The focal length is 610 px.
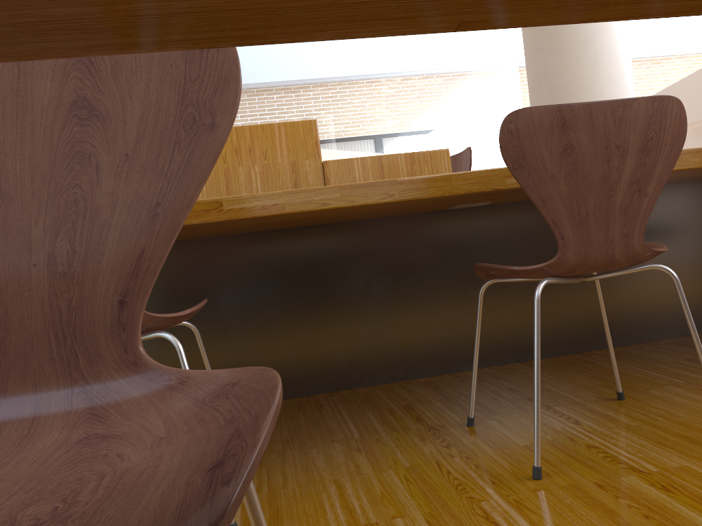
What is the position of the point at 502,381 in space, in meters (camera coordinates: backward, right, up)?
(-1.88, 0.47, -0.37)

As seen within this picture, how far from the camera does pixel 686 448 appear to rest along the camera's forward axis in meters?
1.19

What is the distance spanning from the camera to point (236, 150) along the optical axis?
7.19 feet

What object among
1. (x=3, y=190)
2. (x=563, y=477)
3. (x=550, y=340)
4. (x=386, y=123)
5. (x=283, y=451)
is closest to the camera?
(x=3, y=190)

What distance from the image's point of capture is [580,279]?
127 cm

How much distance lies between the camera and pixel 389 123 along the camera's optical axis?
6.88m

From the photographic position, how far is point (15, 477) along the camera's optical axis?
350 millimetres

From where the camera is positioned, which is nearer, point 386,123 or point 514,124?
point 514,124

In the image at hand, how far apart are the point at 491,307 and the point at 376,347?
427 millimetres

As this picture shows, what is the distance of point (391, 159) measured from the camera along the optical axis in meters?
2.27

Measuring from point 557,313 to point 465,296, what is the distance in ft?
1.12

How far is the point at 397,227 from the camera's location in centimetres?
204

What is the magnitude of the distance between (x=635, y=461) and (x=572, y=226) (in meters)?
0.47

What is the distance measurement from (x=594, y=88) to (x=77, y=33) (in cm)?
257

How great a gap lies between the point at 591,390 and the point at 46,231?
5.07ft

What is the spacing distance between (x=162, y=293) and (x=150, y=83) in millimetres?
1508

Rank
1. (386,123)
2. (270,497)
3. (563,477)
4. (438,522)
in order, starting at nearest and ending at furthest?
(438,522) < (563,477) < (270,497) < (386,123)

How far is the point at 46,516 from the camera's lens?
0.27 meters

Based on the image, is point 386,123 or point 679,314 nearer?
point 679,314

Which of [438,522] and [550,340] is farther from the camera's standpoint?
[550,340]

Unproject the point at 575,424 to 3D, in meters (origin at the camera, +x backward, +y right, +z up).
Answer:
(-1.41, 0.52, -0.38)

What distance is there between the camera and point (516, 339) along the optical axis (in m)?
2.11

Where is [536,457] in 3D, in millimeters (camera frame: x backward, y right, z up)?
(-1138, 347, -365)
